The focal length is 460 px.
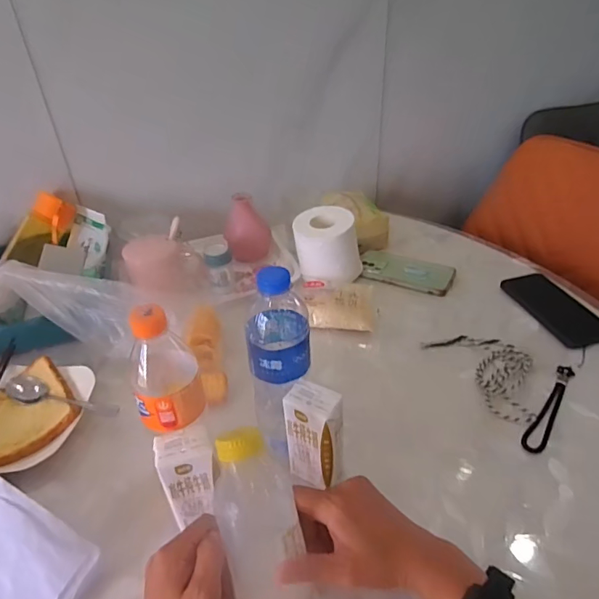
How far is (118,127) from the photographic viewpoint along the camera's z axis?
0.758 m

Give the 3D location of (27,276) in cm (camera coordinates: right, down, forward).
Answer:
(-35.7, -3.0, 59.8)

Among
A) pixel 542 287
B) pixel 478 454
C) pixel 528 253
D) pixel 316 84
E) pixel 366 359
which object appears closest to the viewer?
pixel 478 454

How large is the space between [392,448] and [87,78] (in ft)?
2.274

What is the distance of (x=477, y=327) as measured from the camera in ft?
2.161

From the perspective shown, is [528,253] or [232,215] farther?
[528,253]

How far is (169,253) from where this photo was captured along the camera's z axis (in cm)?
69.4

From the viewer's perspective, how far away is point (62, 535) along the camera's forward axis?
1.368 ft

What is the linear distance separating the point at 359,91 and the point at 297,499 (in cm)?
72.3

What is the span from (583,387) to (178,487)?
1.574 ft

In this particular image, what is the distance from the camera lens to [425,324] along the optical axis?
678mm

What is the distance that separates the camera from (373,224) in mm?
810

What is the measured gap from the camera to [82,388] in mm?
570

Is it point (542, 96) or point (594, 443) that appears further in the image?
point (542, 96)

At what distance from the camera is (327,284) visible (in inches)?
28.27

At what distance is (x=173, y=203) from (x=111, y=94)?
19.8cm

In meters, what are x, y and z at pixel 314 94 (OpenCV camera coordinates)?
(0.026, -0.354, 0.798)

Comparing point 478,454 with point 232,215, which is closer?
point 478,454

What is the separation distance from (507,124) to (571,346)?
1.823 feet

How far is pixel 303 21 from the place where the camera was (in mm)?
724

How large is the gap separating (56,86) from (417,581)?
2.573 ft

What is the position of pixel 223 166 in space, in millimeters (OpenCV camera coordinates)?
(-134, -236, 817)

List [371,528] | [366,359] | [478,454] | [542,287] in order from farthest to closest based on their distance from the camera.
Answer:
[542,287], [366,359], [478,454], [371,528]
